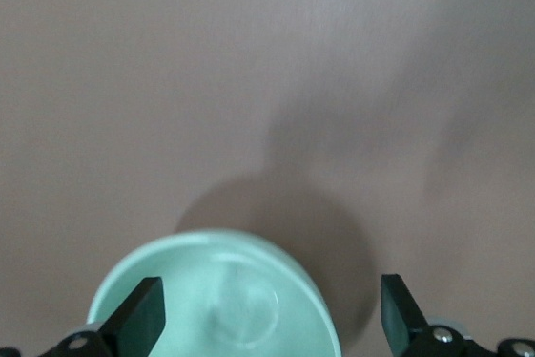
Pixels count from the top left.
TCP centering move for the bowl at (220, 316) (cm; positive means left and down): 3.7, 5.5
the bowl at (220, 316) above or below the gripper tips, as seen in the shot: below
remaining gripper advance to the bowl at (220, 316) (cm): 6.0
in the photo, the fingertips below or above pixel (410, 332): above
